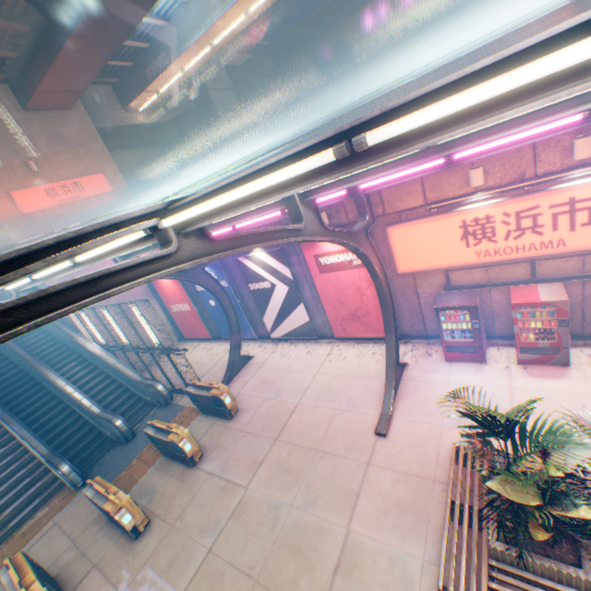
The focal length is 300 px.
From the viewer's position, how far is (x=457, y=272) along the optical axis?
29.3 feet

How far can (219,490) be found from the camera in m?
8.24

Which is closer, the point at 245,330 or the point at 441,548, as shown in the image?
the point at 441,548

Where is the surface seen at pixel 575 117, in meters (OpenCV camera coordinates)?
(5.18, -3.29, 5.46)

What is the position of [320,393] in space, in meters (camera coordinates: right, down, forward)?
(0.88, 3.40, 10.20)

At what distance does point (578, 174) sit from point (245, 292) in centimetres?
1173

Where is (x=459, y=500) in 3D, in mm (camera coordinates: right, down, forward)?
(3059, 3818, 5516)

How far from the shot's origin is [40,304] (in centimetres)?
239

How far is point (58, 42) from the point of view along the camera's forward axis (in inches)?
430

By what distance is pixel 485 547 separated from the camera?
4.77 metres

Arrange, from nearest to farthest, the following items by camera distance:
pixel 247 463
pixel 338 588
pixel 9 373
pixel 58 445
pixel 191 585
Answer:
pixel 338 588 < pixel 191 585 < pixel 247 463 < pixel 58 445 < pixel 9 373

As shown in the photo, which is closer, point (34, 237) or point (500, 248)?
point (500, 248)

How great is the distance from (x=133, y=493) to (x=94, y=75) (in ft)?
56.0

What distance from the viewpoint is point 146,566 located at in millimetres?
7105

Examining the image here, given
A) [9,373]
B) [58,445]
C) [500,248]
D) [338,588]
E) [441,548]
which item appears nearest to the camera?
[441,548]

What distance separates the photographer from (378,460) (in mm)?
7359

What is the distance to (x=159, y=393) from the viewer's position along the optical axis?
12.8 m

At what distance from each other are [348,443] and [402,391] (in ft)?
7.65

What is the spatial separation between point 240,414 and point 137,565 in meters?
4.62

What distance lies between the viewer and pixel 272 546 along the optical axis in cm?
650

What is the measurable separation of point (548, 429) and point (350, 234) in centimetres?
516

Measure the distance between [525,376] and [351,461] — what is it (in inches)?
205

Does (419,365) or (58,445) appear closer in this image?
(419,365)
